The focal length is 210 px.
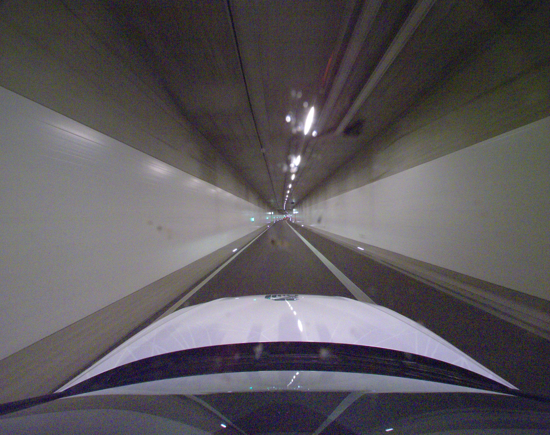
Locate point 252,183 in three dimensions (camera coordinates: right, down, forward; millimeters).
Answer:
(-2652, -3270, 21015)

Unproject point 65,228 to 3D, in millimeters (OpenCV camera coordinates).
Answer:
(-3092, 180, 2978)

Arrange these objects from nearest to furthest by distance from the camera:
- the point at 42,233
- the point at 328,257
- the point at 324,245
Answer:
the point at 42,233 < the point at 328,257 < the point at 324,245

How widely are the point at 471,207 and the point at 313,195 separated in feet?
75.0

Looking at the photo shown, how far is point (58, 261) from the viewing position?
9.40 ft

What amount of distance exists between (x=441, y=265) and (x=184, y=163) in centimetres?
836

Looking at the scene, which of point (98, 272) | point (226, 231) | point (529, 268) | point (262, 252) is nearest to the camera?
point (98, 272)

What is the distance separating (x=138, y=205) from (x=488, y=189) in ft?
24.7

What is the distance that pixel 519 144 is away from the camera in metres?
3.77

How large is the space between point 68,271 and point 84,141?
200 cm

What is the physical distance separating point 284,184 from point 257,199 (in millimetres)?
6148

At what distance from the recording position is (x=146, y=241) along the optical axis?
474 cm

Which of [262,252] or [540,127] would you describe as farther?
[262,252]

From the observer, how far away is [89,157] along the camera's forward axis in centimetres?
338

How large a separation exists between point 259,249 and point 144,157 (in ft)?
19.8

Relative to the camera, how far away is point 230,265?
21.0ft

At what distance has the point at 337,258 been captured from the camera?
289 inches

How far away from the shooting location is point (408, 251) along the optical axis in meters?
7.21

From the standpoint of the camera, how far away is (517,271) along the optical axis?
3887mm

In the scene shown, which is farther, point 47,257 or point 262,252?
point 262,252

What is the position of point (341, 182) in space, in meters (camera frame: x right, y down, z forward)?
(4.48, -2.37, 14.63)

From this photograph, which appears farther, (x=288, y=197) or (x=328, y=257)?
(x=288, y=197)

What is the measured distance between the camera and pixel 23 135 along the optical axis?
2.51m
